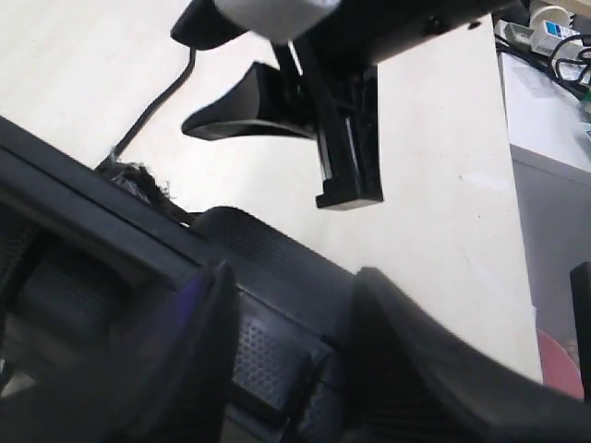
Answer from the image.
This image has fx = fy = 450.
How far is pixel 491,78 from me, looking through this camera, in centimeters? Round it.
It's about 54 centimeters away.

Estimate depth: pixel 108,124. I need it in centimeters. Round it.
Its depth is about 39 centimeters.

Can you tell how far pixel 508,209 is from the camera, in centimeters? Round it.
Looks like 43 centimeters.

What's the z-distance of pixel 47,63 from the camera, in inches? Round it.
About 16 inches from the camera.

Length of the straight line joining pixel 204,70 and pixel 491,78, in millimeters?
Approximately 334 millimeters.

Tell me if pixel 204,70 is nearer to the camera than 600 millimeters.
yep

